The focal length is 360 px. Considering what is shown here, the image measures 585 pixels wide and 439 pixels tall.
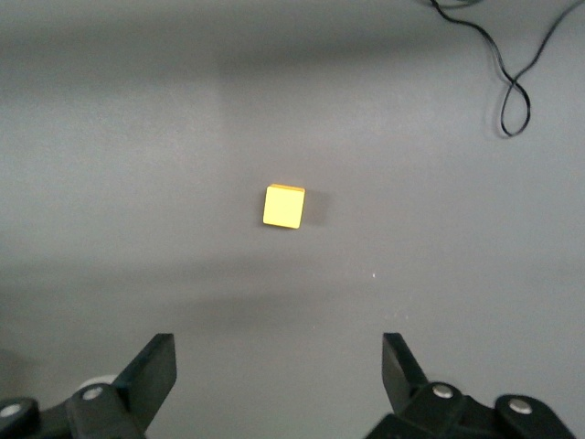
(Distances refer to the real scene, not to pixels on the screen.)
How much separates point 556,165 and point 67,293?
769 millimetres

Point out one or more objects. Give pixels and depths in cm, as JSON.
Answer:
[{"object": "block", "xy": [282, 206], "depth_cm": 47.9}]

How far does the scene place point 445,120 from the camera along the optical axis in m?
0.495

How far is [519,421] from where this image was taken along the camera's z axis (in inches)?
3.54

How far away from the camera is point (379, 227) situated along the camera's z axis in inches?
20.66

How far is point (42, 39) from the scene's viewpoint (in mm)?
502

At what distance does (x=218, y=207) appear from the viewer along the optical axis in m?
0.531

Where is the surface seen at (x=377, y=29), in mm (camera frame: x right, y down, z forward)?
(112, -261, 480)

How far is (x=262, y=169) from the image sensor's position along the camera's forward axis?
0.518 metres

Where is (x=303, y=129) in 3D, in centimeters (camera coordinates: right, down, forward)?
(1.3, -13.1, 50.6)

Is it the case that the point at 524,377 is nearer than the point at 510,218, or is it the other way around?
the point at 510,218

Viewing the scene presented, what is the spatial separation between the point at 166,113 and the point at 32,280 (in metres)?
0.352

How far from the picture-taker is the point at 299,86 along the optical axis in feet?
1.629

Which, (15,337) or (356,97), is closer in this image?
(356,97)

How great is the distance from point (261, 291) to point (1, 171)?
441mm

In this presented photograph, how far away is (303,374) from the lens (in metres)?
0.572

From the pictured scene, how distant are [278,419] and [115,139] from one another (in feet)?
1.694
